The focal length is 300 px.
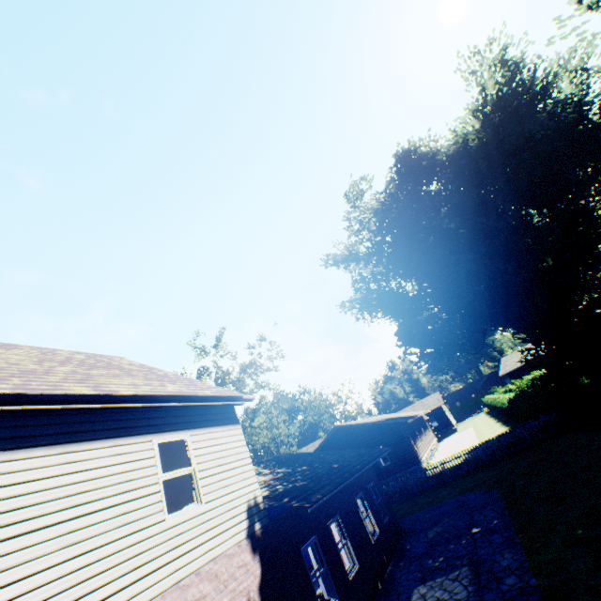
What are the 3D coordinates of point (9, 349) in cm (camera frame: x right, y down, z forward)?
(-852, 144, 880)

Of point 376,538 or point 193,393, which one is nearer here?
point 193,393

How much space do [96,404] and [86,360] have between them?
5.55m

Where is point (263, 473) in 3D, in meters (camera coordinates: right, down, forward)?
(-1.57, 7.32, 12.70)

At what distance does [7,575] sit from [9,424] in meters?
1.94

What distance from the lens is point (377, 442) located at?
27234 millimetres

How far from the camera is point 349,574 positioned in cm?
956

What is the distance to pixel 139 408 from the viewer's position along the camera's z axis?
6.62 m

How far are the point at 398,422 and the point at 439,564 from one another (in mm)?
17528

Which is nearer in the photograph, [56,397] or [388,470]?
[56,397]

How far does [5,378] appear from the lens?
5.41m

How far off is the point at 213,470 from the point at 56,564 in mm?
3440

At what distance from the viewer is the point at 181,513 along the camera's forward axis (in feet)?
20.1

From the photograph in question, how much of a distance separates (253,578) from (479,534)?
28.8ft

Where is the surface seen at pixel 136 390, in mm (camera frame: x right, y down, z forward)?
(-3753, 2054, 6883)

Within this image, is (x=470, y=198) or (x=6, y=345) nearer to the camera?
(x=6, y=345)

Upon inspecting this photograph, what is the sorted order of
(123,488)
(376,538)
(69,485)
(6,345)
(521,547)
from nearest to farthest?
(69,485) → (123,488) → (521,547) → (6,345) → (376,538)

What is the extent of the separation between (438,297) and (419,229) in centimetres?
778

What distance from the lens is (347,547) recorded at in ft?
33.9

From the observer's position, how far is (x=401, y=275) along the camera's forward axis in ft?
108

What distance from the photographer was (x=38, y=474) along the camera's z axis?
15.1 feet

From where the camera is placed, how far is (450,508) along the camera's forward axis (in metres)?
14.8

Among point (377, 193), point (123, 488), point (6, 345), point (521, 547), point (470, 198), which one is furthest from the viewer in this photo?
point (377, 193)
